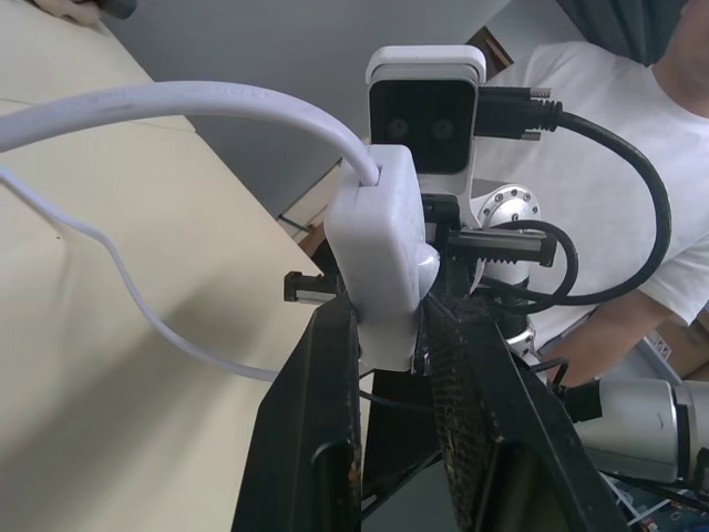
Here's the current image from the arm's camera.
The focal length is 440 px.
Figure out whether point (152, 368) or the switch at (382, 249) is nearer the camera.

Of the two, the switch at (382, 249) and point (152, 368), the one nearest the camera is the switch at (382, 249).

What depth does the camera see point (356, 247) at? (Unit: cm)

From the lens, point (356, 247) is about 7.8 cm away.

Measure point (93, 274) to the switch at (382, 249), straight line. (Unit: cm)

As the crow flies, point (93, 274) to the switch at (382, 249) is 24.6 cm.

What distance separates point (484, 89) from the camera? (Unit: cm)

Point (484, 89) is at a depth of 15.7 cm.

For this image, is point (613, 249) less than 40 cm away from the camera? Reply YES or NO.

NO.

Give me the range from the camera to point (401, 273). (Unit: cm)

The z-distance from the camera to point (401, 273) is 8.3 cm.

